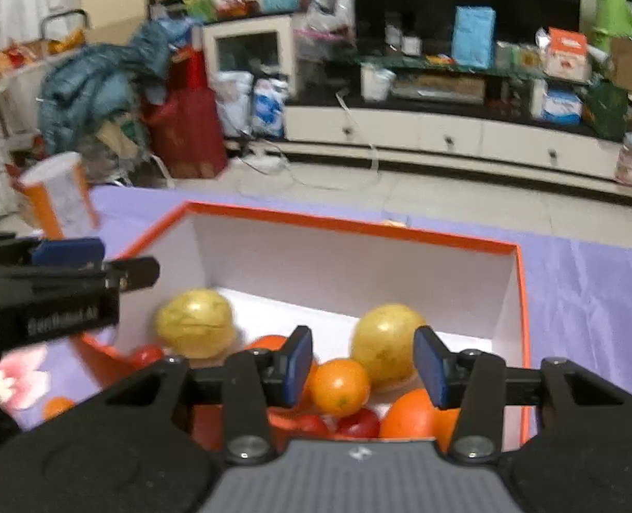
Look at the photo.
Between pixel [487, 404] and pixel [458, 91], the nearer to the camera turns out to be pixel [487, 404].
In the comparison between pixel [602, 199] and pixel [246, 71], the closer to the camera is pixel [602, 199].
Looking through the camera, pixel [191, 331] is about 0.29 m away.
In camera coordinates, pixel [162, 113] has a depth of 1.39 m.
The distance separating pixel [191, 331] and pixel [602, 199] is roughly 1.61 m.
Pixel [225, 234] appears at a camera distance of 0.35 m.
